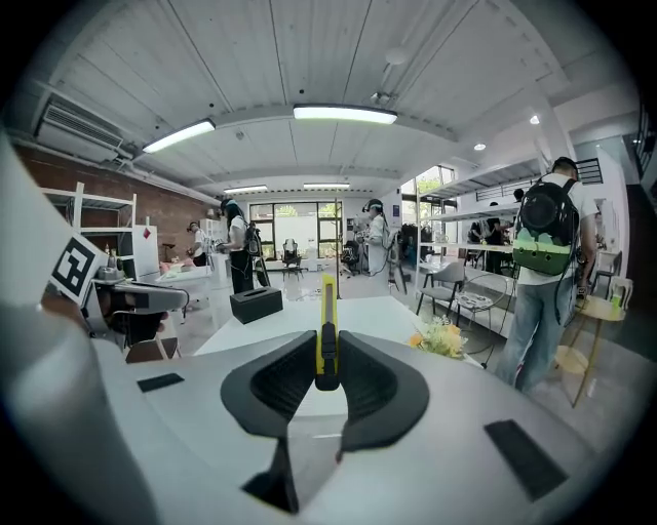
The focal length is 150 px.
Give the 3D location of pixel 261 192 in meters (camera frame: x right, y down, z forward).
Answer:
(-2.167, -2.090, 4.305)

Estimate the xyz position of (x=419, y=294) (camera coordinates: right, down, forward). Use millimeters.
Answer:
(1629, 647, 2635)

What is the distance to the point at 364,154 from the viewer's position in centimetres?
277.8

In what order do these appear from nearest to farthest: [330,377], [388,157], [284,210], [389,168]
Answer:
[330,377], [388,157], [389,168], [284,210]

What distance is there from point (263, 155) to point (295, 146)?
2.338 feet

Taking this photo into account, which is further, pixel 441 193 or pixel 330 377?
pixel 441 193

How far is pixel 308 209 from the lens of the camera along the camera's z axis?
179.76 inches

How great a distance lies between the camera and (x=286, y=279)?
4146 mm

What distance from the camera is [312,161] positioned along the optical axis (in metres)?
3.076

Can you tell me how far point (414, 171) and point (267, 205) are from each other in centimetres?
414.1

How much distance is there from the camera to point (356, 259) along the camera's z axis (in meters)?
4.629

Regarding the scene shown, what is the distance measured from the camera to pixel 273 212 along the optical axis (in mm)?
4496

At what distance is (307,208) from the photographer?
14.957ft

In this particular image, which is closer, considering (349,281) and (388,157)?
(388,157)

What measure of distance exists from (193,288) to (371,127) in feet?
10.731

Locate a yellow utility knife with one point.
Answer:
(326, 327)

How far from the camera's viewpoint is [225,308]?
7.661 feet

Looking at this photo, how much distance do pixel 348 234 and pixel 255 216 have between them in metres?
3.013
